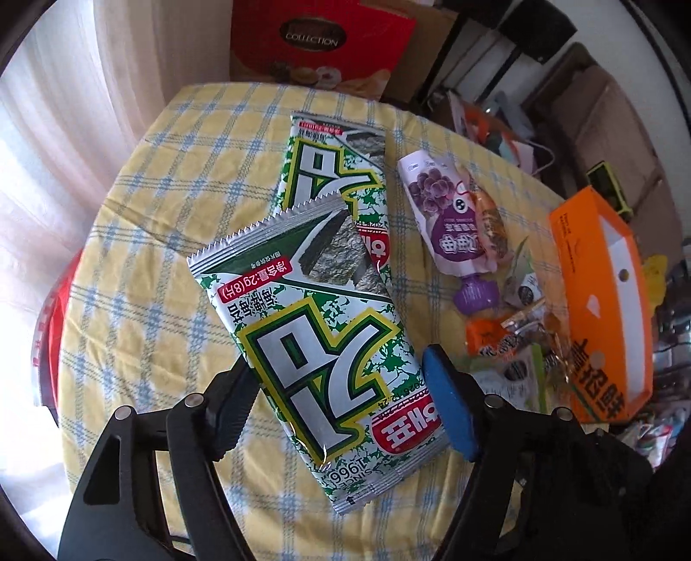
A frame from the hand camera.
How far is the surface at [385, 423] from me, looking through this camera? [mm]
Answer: 108 mm.
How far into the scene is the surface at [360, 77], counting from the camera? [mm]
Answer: 401 mm.
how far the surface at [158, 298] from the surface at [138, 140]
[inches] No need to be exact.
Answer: 8 in.
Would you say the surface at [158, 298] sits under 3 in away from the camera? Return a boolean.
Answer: False
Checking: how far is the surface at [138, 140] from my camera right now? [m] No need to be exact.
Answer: 0.19 m.
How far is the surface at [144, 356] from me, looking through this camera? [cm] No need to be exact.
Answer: 11 cm.
